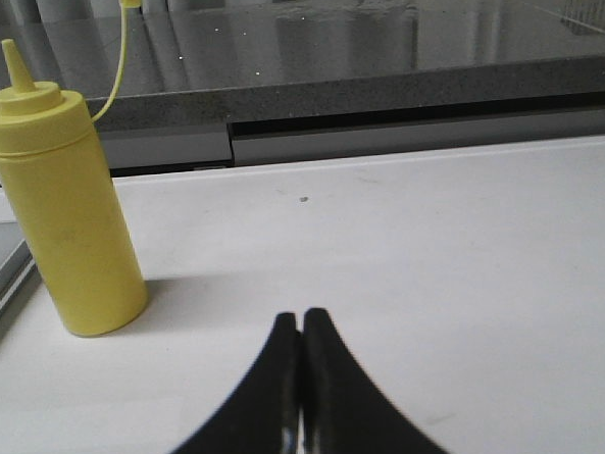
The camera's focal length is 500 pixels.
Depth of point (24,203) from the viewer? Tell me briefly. Point (24,203) lies at roughly 306 mm from the camera.
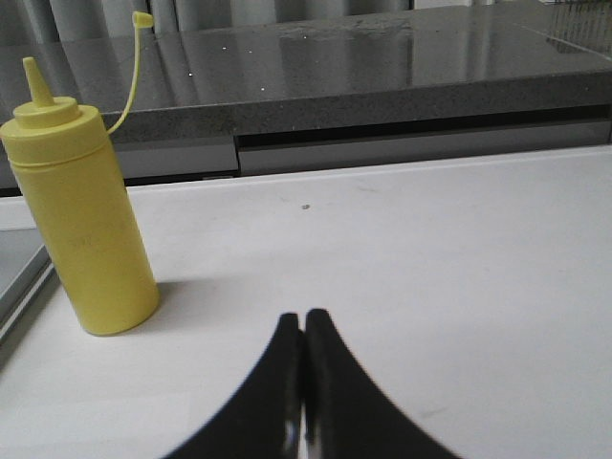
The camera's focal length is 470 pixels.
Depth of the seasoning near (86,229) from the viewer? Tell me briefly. The seasoning near (86,229) lies at roughly 318 mm from the camera.
